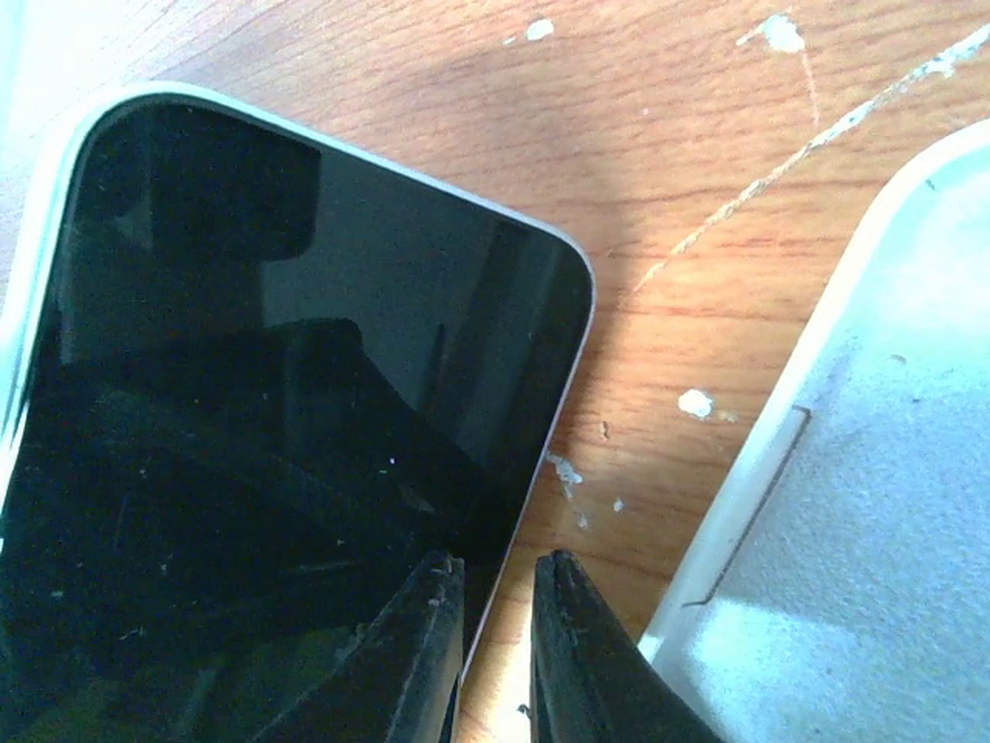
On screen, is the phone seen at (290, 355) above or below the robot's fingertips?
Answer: above
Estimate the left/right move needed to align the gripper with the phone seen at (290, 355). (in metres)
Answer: left: 0.028
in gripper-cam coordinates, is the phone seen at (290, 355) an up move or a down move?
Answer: up
